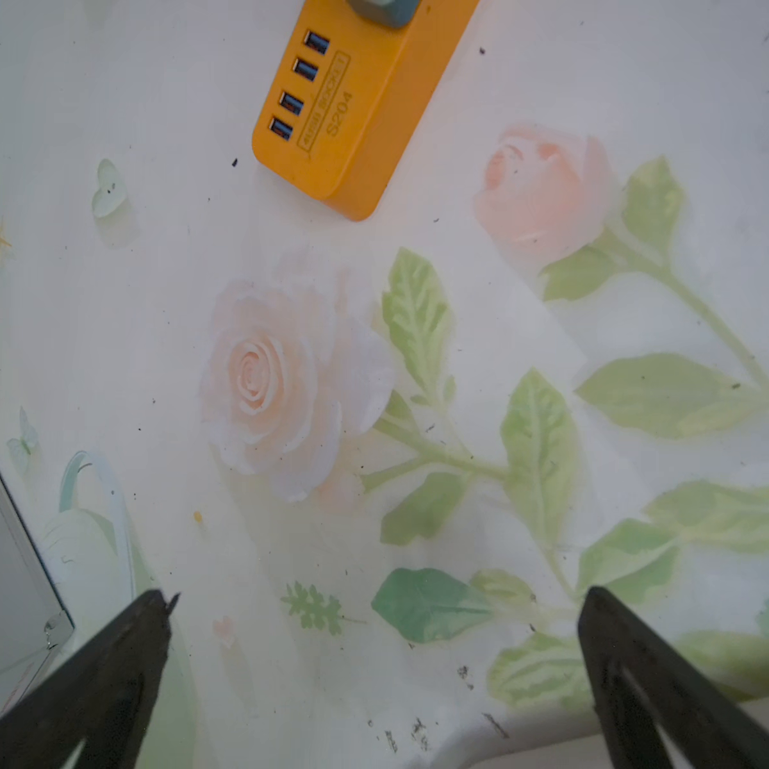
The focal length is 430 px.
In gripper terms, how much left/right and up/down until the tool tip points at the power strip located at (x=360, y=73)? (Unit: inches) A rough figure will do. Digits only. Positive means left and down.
(0, -4)
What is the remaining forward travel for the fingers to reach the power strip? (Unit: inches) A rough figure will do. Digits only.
5
